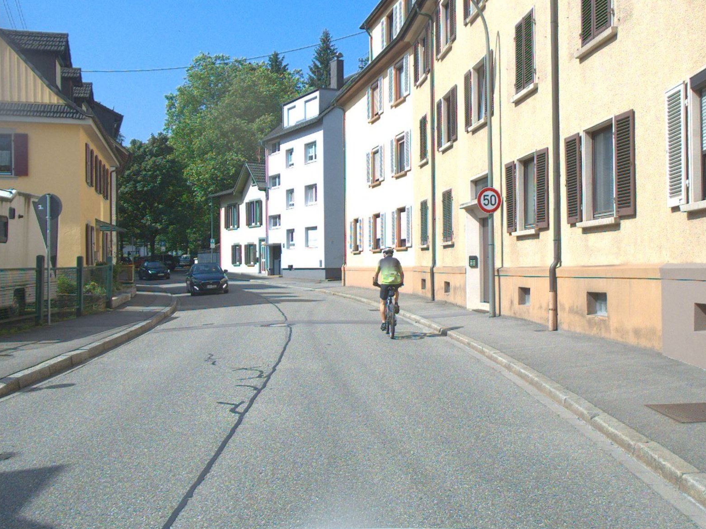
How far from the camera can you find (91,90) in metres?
31.6

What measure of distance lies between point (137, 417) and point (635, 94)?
831 cm

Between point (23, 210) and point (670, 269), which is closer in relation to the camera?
point (670, 269)

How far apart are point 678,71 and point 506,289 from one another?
26.0 ft

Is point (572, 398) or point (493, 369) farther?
point (493, 369)

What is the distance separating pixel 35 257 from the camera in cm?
1994

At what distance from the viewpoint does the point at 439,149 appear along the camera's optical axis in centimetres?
2335

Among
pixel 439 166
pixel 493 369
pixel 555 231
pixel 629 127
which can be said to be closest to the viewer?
pixel 493 369

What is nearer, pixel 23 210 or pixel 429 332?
pixel 429 332

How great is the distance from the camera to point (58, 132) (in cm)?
2424

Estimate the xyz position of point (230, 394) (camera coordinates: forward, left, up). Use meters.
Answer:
(8.49, 1.41, -1.43)

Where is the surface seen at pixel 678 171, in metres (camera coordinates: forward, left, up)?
(9.59, -4.30, 1.17)

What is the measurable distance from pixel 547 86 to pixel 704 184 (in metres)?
5.92

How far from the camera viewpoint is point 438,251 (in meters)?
24.2

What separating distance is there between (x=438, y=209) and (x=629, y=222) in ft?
42.5

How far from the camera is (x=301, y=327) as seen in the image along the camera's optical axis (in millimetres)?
16924

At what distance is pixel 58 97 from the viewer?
24.0 metres

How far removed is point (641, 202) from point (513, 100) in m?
6.13

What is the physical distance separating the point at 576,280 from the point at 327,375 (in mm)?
5505

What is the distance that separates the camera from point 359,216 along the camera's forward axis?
1413 inches

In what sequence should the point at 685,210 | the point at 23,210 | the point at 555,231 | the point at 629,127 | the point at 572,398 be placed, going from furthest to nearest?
the point at 23,210
the point at 555,231
the point at 629,127
the point at 685,210
the point at 572,398

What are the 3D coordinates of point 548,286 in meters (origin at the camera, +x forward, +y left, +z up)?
(14.38, -3.84, -0.41)

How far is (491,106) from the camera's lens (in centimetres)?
1728
